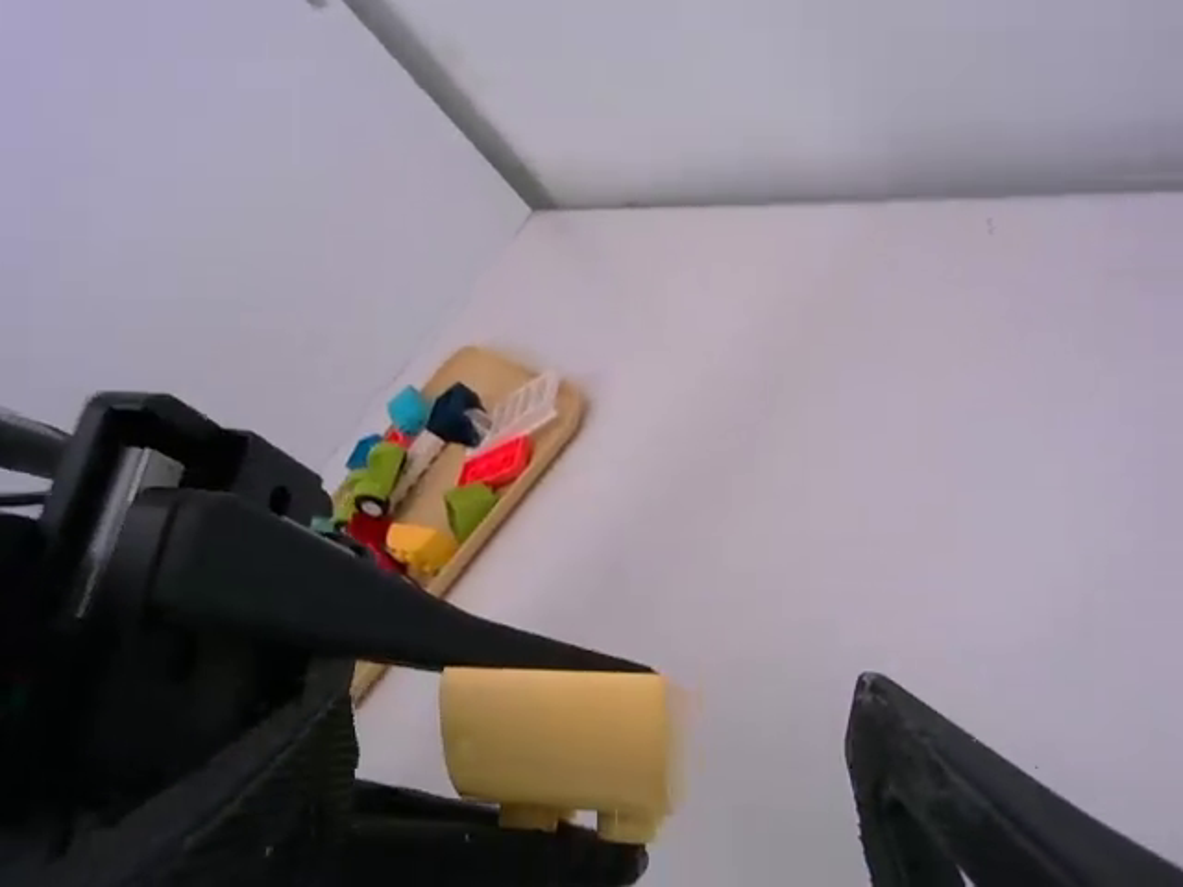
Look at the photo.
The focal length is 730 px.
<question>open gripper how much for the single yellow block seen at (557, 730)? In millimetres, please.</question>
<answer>33 mm</answer>
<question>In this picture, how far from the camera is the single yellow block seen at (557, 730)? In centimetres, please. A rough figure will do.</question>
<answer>10 cm</answer>
